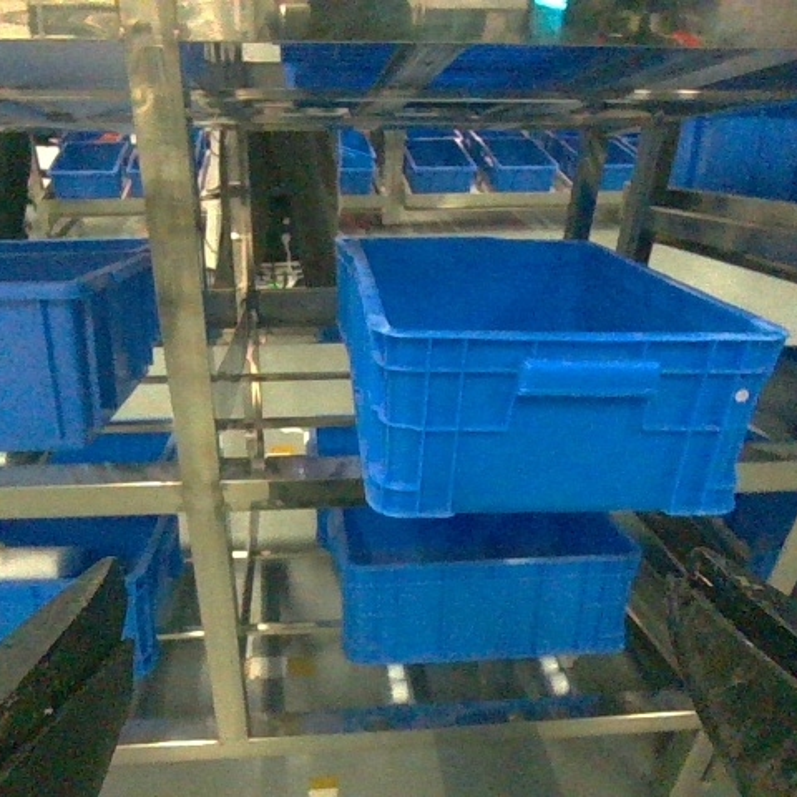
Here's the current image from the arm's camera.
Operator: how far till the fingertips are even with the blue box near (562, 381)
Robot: Roughly 35.8 centimeters.
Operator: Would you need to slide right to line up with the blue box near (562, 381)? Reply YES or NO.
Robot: YES
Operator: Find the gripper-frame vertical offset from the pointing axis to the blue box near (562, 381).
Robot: 15.8 centimeters down.
